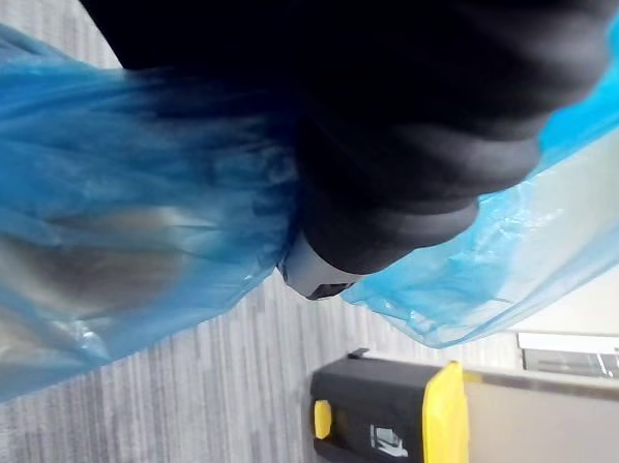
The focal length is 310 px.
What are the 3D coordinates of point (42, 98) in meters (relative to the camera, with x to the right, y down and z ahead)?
(-0.072, -0.036, 0.085)

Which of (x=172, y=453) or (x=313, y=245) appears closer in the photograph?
(x=313, y=245)

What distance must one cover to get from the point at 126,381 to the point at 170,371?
0.090 metres

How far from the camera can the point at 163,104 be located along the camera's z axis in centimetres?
8.8

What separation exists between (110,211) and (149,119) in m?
0.028

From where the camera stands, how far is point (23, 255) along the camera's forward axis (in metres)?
0.085

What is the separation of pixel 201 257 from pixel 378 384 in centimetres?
101.7

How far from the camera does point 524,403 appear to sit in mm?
990

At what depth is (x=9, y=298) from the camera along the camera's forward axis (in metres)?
0.083

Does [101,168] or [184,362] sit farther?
[184,362]

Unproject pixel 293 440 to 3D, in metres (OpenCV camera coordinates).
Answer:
(-0.052, 0.676, 1.000)

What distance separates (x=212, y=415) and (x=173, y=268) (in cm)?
85.2

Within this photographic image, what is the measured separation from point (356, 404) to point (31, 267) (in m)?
1.107

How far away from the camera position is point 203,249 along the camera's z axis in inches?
3.79

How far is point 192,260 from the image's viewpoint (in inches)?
3.79

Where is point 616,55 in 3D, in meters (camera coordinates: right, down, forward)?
(0.109, -0.063, 0.107)

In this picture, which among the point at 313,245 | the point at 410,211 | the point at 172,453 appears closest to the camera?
the point at 410,211

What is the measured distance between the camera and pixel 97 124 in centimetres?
8.6

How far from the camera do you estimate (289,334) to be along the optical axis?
100.8 cm

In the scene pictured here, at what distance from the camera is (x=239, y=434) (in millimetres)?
841

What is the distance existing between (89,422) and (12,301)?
2.310 feet

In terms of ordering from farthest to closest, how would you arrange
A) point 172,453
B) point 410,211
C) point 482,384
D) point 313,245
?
point 482,384 > point 172,453 > point 313,245 > point 410,211
